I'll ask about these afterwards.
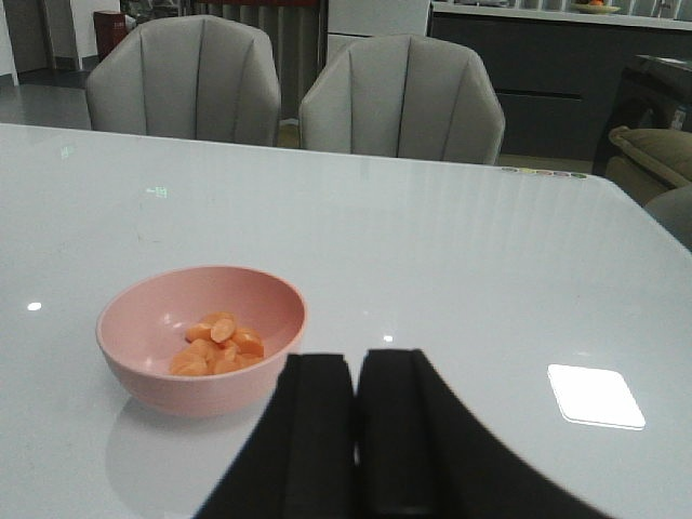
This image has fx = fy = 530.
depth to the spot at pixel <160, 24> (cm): 136.0
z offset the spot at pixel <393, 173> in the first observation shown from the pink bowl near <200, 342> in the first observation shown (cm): 44.8
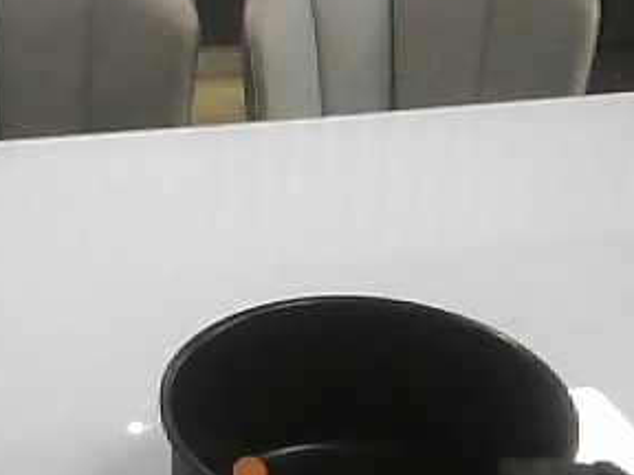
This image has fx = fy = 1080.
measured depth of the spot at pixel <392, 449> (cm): 53.9
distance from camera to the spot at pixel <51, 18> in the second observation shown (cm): 137.1
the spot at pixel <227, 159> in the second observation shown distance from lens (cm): 92.2
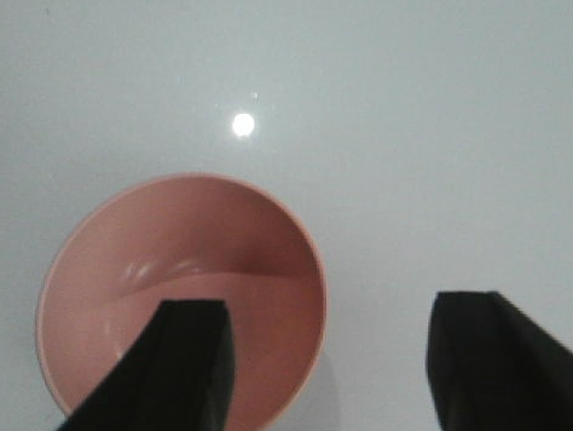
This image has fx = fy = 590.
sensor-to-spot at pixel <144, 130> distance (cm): 39.2
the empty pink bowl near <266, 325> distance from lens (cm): 32.5
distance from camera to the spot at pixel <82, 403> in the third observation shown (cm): 8.3
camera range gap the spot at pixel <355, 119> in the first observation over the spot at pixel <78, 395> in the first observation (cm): 93.9
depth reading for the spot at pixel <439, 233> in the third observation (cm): 36.3
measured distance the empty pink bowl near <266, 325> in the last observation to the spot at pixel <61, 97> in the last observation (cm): 20.9
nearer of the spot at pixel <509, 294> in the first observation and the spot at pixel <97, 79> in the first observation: spot at pixel <509, 294> in the first observation
